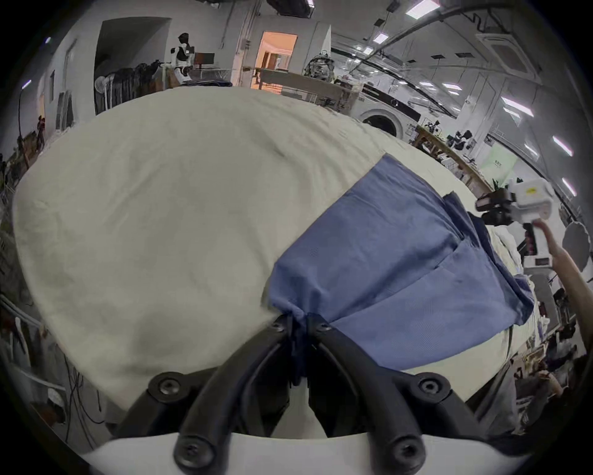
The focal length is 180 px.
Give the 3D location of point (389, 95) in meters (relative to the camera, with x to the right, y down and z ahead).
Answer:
(0.753, -1.164, 0.994)

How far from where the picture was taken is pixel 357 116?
3.950ft

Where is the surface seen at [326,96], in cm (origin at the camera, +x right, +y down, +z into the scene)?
(26.6, -126.8, 124.1)

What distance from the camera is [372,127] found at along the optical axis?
694mm

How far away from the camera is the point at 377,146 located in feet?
1.449

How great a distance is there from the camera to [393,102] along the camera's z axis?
102.6 cm

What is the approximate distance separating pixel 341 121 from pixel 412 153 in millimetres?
390

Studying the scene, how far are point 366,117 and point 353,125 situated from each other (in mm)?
979

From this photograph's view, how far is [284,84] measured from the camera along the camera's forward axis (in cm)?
117.6

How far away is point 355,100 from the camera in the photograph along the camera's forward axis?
3.638ft

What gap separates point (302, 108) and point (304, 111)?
58mm

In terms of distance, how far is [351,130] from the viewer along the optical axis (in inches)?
18.50

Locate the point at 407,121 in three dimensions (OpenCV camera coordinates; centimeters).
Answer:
(96.3, -100.7, 111.3)

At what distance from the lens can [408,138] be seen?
1.226 metres

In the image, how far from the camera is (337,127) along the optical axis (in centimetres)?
43.7
